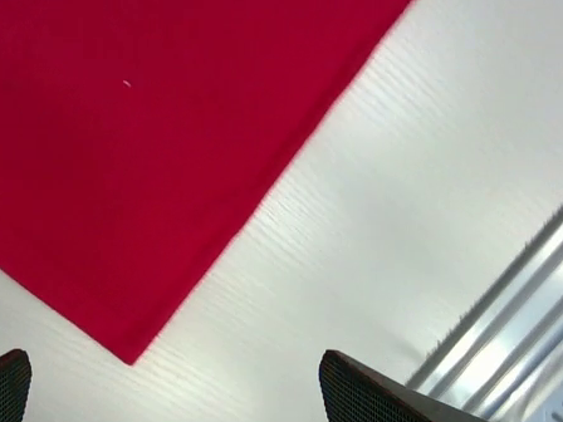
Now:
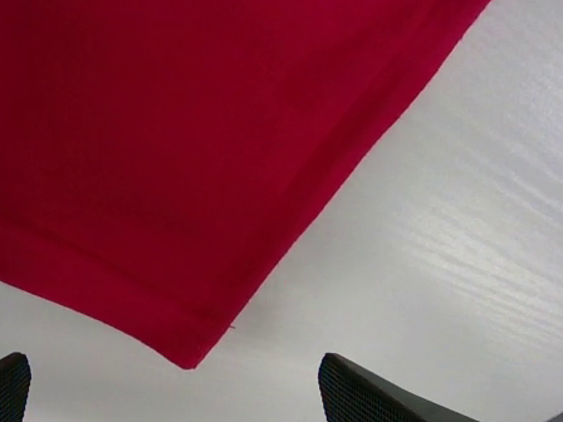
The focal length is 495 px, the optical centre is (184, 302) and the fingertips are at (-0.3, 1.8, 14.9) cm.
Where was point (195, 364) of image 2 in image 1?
[135, 362]
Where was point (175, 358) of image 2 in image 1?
[124, 355]
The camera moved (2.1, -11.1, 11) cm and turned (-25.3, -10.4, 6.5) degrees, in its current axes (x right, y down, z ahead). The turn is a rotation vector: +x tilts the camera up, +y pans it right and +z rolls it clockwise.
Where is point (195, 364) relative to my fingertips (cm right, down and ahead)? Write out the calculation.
In image 1: (135, 362)
Lens distortion: small
With the camera's turn undone = (135, 362) rotated by (25.3, 10.4, -6.5) degrees = (221, 138)
Shift in y = 138 - 364 = -226 px
Pixels from centre = 138 - 302 = -164 px
Depth = (focal length * move down - pixels from centre * move ahead) / shift = (495 * (-11.1) - (-164) * 11) / (-226) = (-5494.5 - (-1804)) / (-226) = -3690.5 / (-226) = 16.3 cm
Right of the camera = (x - centre x) * depth / focal length = (195 - 184) * 16.3 / 495 = 0.4 cm
Down from the camera = (y - centre y) * depth / focal length = (364 - 302) * 16.3 / 495 = 2.0 cm
From the fingertips = (right, down, depth) - fingertips = (0.4, 2.0, 16.3) - (-0.3, 1.8, 14.9) = (0.7, 0.2, 1.4) cm
Between the fingers? maybe
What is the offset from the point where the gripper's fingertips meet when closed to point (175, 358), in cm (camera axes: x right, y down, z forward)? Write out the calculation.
In image 1: (124, 355)
Lens distortion: small
With the camera's turn undone = (124, 355) rotated by (25.3, 10.4, -6.5) degrees = (208, 132)
Shift in y = 132 - 358 = -226 px
Pixels from centre = 132 - 302 = -170 px
Depth = (focal length * move down - pixels from centre * move ahead) / shift = (495 * (-11.1) - (-170) * 11) / (-226) = (-5494.5 - (-1870)) / (-226) = -3624.5 / (-226) = 16.0 cm
Right of the camera = (x - centre x) * depth / focal length = (175 - 184) * 16.0 / 495 = -0.3 cm
Down from the camera = (y - centre y) * depth / focal length = (358 - 302) * 16.0 / 495 = 1.8 cm
From the fingertips = (right, down, depth) - fingertips = (-0.3, 1.8, 16.0) - (-0.3, 1.8, 14.9) = (0.0, 0.0, 1.1) cm
Between the fingers? maybe
